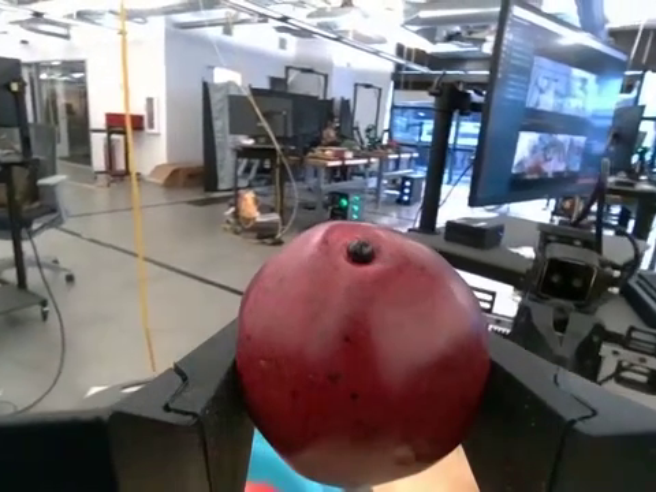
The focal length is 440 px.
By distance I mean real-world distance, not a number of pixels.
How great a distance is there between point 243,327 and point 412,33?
6723 millimetres

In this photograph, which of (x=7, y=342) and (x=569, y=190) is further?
(x=7, y=342)

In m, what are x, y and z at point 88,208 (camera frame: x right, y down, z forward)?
(-2.924, -0.457, 5.238)

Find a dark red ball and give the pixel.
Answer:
(361, 353)

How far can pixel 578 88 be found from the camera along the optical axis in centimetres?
119.3

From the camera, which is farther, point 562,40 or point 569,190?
point 569,190

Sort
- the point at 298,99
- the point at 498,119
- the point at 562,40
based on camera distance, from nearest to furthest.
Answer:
the point at 498,119 < the point at 562,40 < the point at 298,99

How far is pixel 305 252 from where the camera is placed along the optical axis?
0.077 metres

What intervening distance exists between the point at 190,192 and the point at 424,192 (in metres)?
6.035

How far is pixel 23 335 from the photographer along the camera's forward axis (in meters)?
2.429

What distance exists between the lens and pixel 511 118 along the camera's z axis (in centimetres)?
100.4

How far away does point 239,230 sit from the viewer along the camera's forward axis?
201.08 inches

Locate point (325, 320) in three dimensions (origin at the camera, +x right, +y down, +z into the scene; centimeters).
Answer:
(0.0, 1.2, 6.9)

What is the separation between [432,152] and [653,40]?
18.623 ft

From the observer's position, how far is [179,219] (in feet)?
17.494

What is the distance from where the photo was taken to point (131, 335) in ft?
8.437

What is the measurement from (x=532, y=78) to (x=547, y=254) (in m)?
0.720

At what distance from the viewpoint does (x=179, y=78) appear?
6256mm
